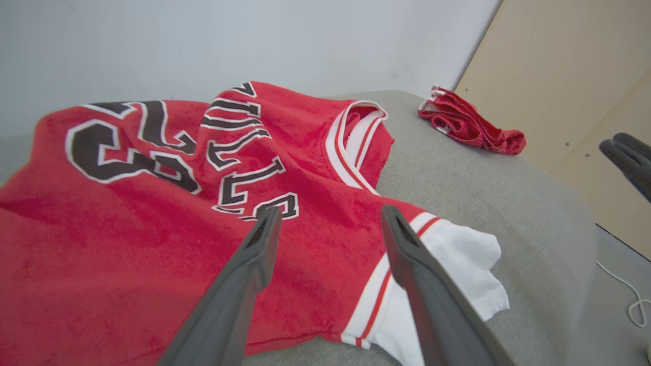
The point at column 582, row 187 — depth? Round it.
Approx. 42 in.

The tan board located at column 574, row 76 — depth? Round it.
Approx. 37 in.

The garment located at column 153, row 213 — depth? Round it.
Approx. 6 in.

The point at column 146, row 162 — depth? Round it.
Approx. 6 in.

The point at column 587, row 176 — depth? Round it.
Approx. 41 in.

